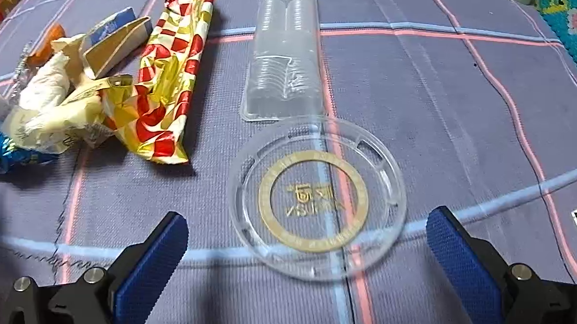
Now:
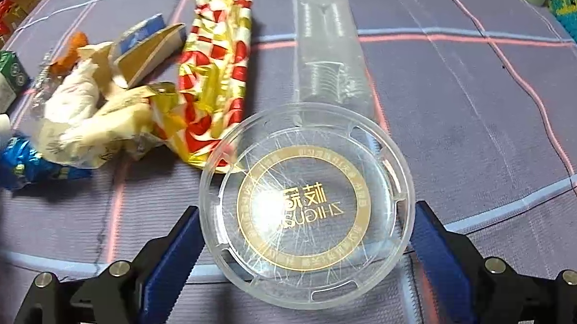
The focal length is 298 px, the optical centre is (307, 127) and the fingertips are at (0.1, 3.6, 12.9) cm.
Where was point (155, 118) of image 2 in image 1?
[106, 109]
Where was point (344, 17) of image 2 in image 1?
[305, 11]
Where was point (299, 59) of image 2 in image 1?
[253, 53]
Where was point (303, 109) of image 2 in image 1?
[249, 102]
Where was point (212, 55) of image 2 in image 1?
[173, 48]
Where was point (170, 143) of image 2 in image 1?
[119, 133]
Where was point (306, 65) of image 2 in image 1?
[256, 59]
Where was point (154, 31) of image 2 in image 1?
[122, 24]
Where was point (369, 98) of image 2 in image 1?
[315, 93]
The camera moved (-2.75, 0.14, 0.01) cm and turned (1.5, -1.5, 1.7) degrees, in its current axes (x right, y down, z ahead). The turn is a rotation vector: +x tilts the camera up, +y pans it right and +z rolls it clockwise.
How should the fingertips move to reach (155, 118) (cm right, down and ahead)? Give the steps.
Match in image 1: (106, 109)
Lens distortion: too large to triangulate
Depth ~ 13.7 cm
Right of the camera ~ -7.7 cm
Down from the camera ~ -0.5 cm
From the fingertips = (right, down, depth) - fingertips = (-7.7, -0.5, 13.7) - (0.1, 3.6, 12.9) = (-7.8, -4.1, 0.8) cm
Between the fingers? no
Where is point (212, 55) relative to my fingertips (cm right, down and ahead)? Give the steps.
Match in image 1: (173, 48)
Lens distortion: too large to triangulate
Depth ~ 20.7 cm
Right of the camera ~ -7.0 cm
Down from the camera ~ -5.3 cm
From the fingertips = (right, down, depth) - fingertips = (-7.0, -5.3, 20.7) - (0.1, 3.6, 12.9) = (-7.1, -8.9, 7.8) cm
Between the fingers? no
